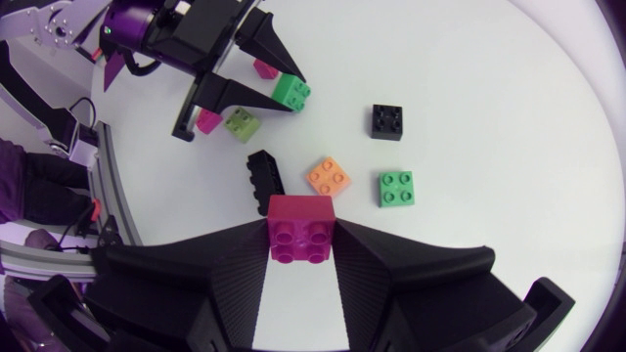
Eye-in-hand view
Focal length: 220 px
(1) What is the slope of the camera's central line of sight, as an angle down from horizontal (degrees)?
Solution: 73
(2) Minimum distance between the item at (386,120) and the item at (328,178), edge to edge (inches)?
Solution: 1.9
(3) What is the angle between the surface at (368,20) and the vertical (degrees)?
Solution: 90
